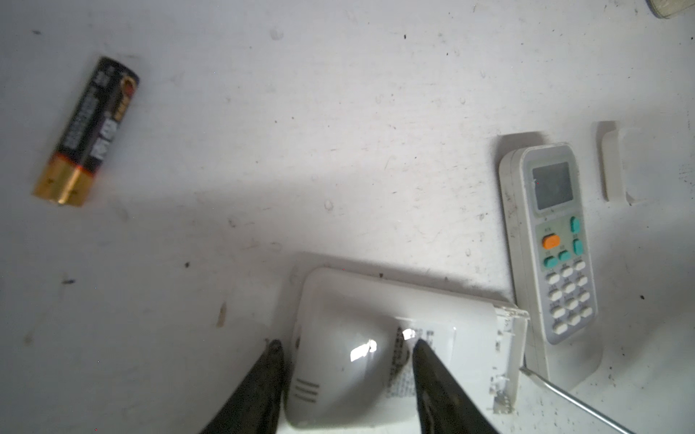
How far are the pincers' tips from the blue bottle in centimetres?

not in frame

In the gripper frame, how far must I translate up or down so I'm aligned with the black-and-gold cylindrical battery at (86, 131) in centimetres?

7.5 up

